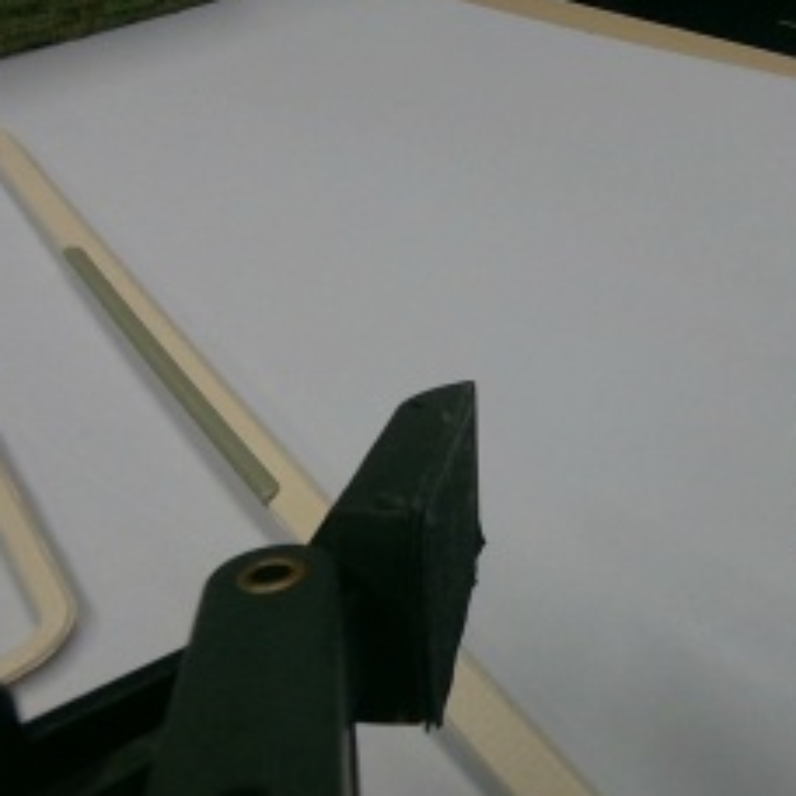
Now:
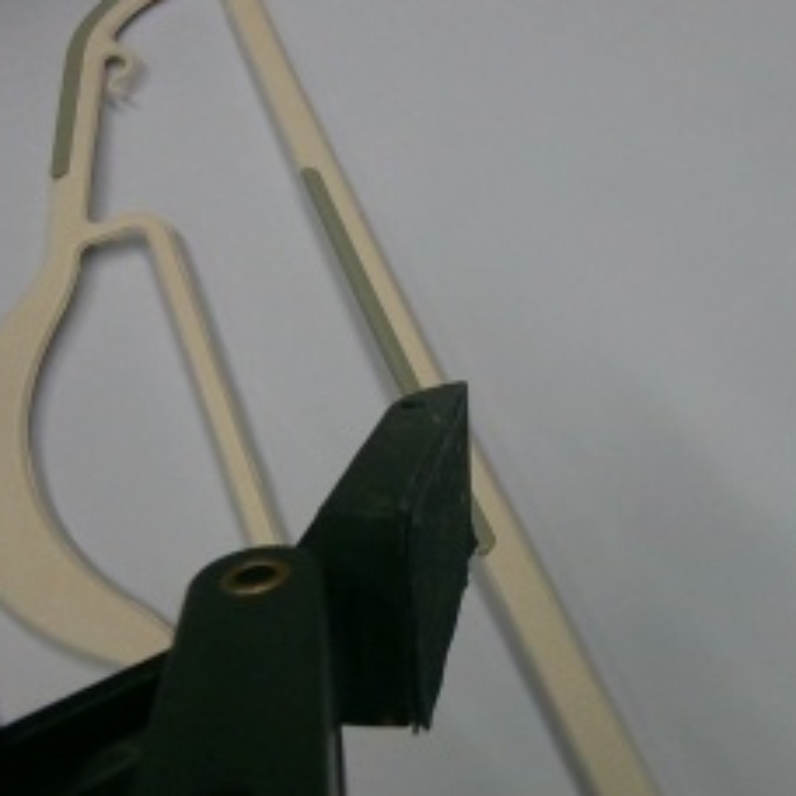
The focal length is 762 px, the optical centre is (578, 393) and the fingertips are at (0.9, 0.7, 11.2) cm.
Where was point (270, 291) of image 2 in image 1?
[35, 352]
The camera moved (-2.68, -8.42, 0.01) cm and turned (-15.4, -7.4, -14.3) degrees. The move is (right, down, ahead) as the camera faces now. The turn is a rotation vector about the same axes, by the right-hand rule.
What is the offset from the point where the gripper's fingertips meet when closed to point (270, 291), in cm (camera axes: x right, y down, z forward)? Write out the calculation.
Same point in image 1: (35, 352)
Lens distortion: small
With the camera's turn undone = (35, 352) rotated by (15.4, 7.4, 14.3) degrees = (189, 28)
Disparity in y = 28 - 291 = -263 px
Pixels from centre = 28 - 393 = -365 px
Depth = (focal length * move down - pixels from centre * move ahead) / disparity = (762 * (-8.42) - (-365) * 0.01) / (-263) = (-6416.04 - (-3.65)) / (-263) = -6412.39 / (-263) = 24.4 cm
Right of the camera = (x - centre x) * depth / focal length = (270 - 578) * 24.4 / 762 = -9.9 cm
Down from the camera = (y - centre y) * depth / focal length = (291 - 393) * 24.4 / 762 = -3.3 cm
From the fingertips = (right, down, depth) - fingertips = (-9.9, -3.3, 24.4) - (0.9, 0.7, 11.2) = (-10.8, -4.0, 13.2) cm
Would the fingertips close on that exact spot? no
